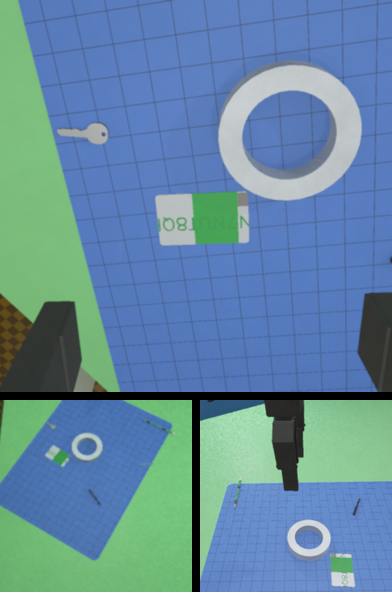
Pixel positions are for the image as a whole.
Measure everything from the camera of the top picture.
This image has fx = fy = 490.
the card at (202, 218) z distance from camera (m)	0.462
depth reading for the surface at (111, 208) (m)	0.463
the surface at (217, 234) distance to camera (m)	0.469
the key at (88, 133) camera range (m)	0.429
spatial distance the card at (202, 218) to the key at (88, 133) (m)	0.131
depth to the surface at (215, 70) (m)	0.406
